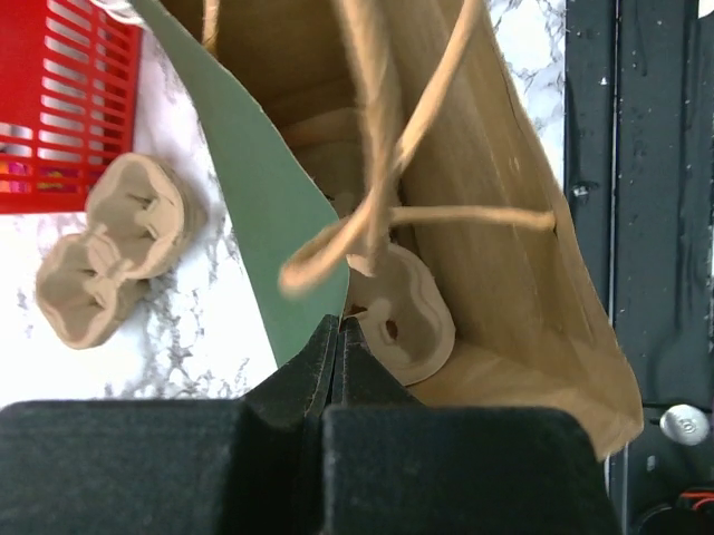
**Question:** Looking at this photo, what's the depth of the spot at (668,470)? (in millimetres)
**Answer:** about 324 millimetres

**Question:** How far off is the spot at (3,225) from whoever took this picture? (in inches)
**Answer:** about 22.0 inches

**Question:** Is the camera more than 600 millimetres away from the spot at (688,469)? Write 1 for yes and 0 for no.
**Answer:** 0

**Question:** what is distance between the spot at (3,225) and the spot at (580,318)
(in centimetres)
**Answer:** about 67.8 centimetres

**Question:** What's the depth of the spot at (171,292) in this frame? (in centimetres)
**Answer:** about 47.3 centimetres

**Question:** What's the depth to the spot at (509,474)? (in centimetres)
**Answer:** about 3.1 centimetres

